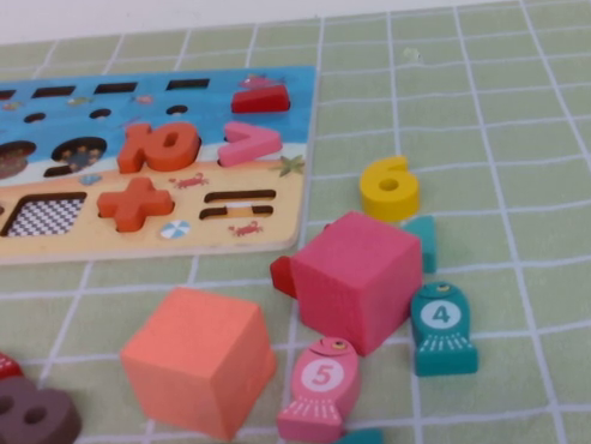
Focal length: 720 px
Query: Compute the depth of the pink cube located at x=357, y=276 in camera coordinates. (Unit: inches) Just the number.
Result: 10.5
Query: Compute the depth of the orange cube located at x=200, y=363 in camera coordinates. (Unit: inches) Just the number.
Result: 9.5
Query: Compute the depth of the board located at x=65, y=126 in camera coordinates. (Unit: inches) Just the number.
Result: 17.0
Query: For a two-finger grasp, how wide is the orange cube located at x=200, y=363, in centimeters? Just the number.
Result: 5.3
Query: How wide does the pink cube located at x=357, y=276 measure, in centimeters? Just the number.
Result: 5.0
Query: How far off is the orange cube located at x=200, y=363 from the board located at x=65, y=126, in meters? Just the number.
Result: 0.254
